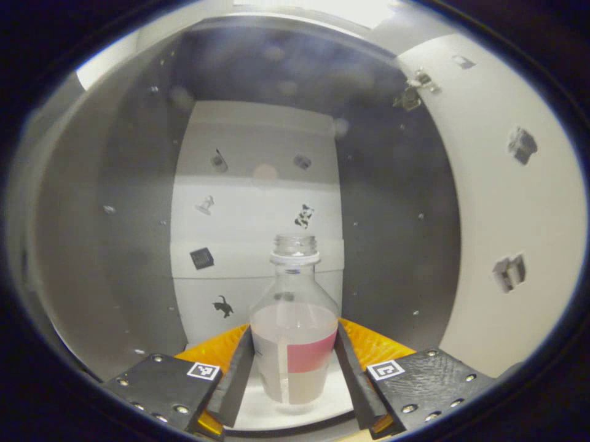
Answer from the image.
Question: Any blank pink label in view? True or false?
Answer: true

